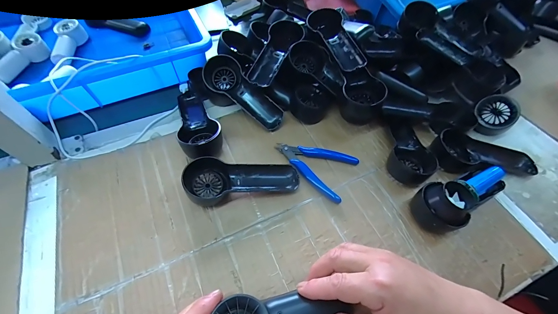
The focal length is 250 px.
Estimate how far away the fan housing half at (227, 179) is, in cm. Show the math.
Opposite edges: (183, 189), (295, 169)
Real size ≈ 15.5 cm
Size in pixels = √((295 - 183)² + (189 - 169)²) = 114 px
Distance from the camera = focal length × real size / size in pixels = 250 × 15.5 / 114 = 34.0 cm
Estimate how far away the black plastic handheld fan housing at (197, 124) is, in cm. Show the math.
Opposite edges: (188, 90), (195, 158)
Real size ≈ 10.8 cm
Size in pixels = √((195 - 188)² + (158 - 90)²) = 68 px
Distance from the camera = focal length × real size / size in pixels = 250 × 10.8 / 68 = 39.7 cm
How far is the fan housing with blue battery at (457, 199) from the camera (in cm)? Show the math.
Opposite edges: (410, 209), (505, 184)
Real size ≈ 12.9 cm
Size in pixels = √((505 - 410)² + (209 - 184)²) = 98 px
Distance from the camera = focal length × real size / size in pixels = 250 × 12.9 / 98 = 32.9 cm
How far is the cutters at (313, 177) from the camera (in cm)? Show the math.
Opposite edges: (276, 144), (341, 201)
Real size ≈ 12.9 cm
Size in pixels = √((341 - 276)² + (201 - 144)²) = 86 px
Distance from the camera = focal length × real size / size in pixels = 250 × 12.9 / 86 = 37.5 cm
